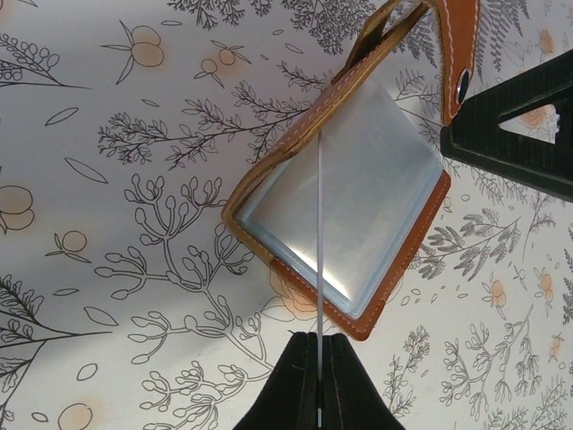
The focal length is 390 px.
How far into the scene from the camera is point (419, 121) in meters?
0.207

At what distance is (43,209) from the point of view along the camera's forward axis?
12.5 centimetres

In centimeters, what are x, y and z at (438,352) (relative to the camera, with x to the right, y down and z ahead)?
(8.1, 7.3, 20.2)

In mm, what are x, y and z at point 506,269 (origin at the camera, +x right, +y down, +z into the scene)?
(139, 34, 235)

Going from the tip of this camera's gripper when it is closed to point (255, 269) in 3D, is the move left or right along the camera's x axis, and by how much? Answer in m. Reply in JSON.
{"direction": "left", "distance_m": 0.021}

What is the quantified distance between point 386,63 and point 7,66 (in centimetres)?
15.9

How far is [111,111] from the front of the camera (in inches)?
5.34

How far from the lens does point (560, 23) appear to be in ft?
0.954

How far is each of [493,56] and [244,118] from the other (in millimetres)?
187

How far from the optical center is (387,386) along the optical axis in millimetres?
184

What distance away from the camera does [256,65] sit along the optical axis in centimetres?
16.2

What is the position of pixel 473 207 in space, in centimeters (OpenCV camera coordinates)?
(11.1, -0.5, 22.3)

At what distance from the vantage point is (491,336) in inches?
8.81

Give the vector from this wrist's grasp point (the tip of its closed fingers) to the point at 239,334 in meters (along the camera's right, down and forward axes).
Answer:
(-0.026, 0.012, 0.057)

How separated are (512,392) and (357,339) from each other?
0.138m

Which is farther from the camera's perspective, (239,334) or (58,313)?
(239,334)

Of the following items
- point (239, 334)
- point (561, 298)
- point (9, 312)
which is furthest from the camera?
point (561, 298)

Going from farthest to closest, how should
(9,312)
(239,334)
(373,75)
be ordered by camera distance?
(373,75), (239,334), (9,312)

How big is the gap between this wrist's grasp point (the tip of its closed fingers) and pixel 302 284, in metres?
0.059

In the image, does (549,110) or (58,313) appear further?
(549,110)

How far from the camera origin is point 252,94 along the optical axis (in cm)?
16.1

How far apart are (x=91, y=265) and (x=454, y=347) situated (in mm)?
184

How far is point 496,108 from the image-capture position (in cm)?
12.7

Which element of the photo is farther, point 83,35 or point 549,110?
point 549,110

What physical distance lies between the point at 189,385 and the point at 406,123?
0.153 metres

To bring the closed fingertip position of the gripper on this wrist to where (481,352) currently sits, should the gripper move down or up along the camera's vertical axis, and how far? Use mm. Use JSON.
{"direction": "down", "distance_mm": 46}

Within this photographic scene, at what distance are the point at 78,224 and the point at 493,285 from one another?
0.221 metres
